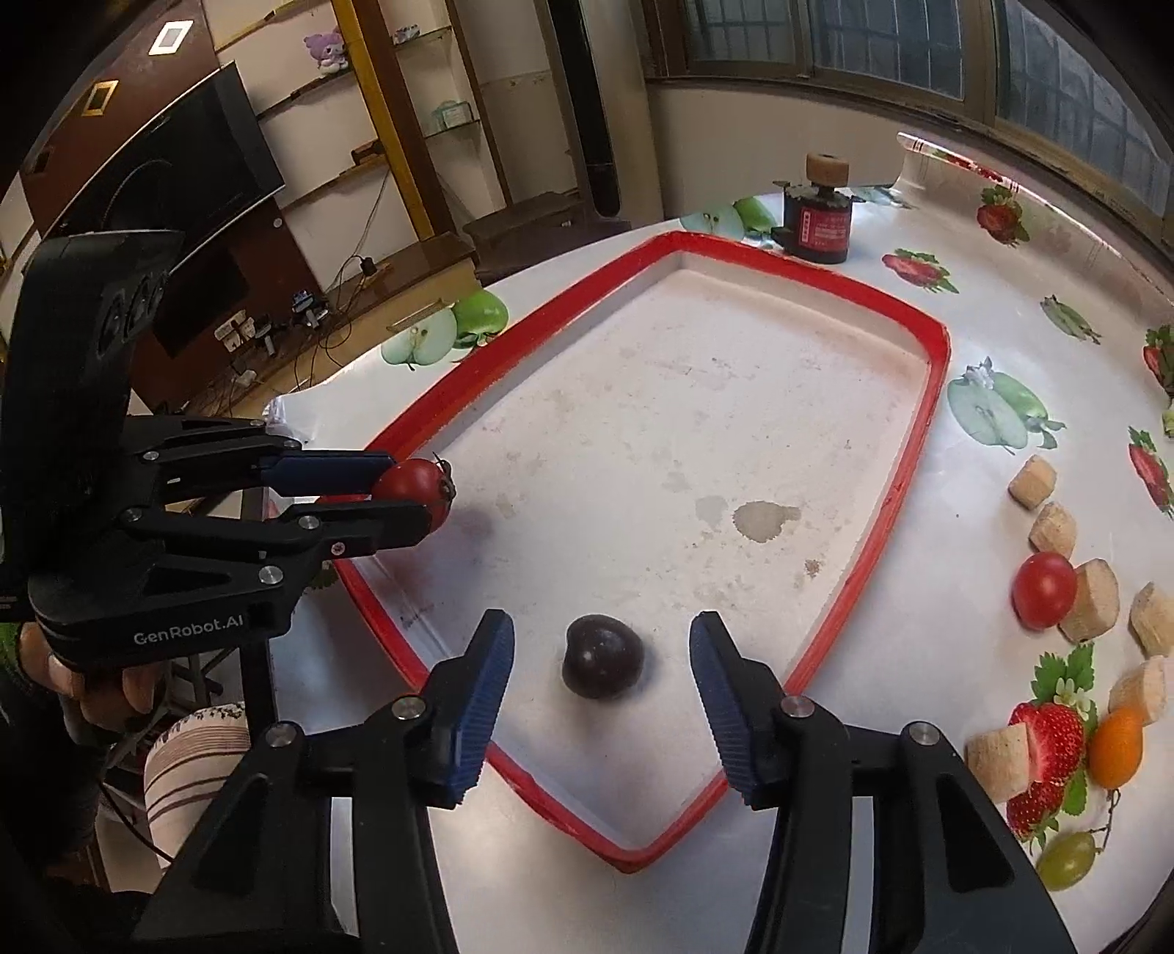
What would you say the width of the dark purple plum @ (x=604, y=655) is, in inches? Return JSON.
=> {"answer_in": 1.0}
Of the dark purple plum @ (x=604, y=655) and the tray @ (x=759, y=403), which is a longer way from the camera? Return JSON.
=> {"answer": "tray"}
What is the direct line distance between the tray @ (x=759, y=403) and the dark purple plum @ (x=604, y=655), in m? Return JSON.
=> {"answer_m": 0.146}
